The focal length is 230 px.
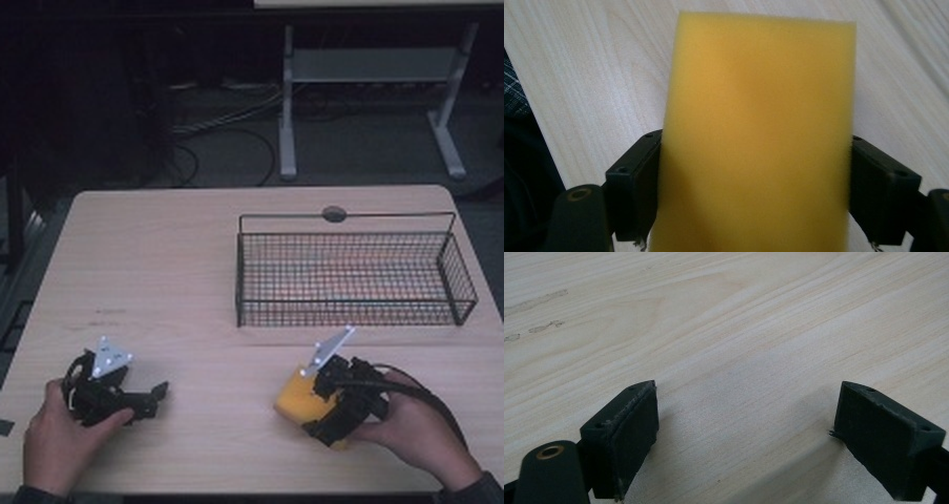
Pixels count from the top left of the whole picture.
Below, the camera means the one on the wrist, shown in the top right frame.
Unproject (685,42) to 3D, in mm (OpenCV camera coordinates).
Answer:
(-15, -32, 86)

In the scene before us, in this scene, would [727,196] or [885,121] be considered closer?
[727,196]

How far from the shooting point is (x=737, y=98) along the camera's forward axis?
0.08m

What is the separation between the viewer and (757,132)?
0.263 feet

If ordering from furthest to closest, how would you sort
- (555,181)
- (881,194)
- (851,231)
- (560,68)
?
1. (555,181)
2. (560,68)
3. (851,231)
4. (881,194)

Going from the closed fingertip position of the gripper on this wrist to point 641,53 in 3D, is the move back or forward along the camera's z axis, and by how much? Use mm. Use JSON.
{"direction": "forward", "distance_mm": 29}

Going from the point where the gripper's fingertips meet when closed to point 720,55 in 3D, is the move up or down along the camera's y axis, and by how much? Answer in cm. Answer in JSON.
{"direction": "up", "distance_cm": 3.2}

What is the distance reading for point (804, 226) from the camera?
7.8 cm

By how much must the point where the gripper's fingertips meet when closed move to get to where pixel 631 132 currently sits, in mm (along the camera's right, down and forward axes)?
(-65, -2, 23)

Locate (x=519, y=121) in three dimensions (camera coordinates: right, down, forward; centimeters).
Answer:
(-18.0, -0.4, 19.7)

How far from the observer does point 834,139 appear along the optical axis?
0.264ft

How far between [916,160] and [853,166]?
0.07m

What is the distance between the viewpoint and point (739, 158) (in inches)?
3.15

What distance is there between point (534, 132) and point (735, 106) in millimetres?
204

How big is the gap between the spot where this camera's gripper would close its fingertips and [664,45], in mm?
79

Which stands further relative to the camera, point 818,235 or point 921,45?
point 921,45

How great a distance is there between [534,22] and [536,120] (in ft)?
0.21

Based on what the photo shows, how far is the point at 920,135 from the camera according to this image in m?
0.13

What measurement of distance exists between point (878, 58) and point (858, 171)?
9.0cm

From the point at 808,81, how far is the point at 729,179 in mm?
45

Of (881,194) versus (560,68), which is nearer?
(881,194)

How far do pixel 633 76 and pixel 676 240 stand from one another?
0.10m

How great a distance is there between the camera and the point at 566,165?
0.14 m

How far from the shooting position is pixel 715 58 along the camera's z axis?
83 millimetres

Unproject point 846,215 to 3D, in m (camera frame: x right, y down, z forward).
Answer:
(0.043, 0.032, 0.081)

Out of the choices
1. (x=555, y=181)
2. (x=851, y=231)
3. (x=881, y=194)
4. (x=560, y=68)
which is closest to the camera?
(x=881, y=194)

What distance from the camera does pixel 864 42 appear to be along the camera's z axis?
13.5 centimetres
